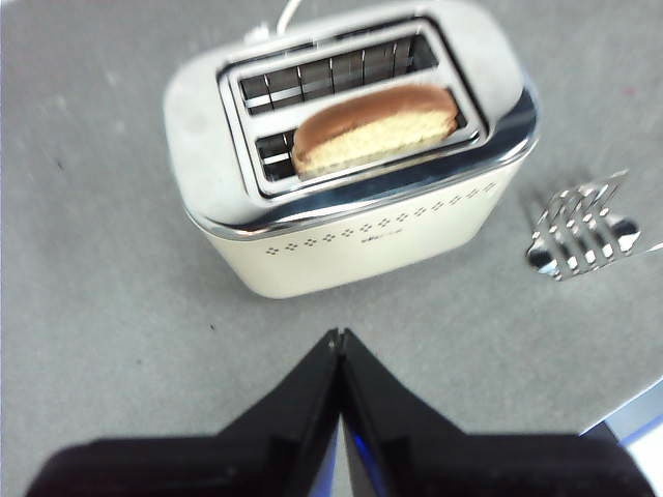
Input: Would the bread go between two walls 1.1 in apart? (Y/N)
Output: N
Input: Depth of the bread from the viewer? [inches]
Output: About 11.2 in
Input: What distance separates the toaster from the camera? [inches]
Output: About 12.0 in
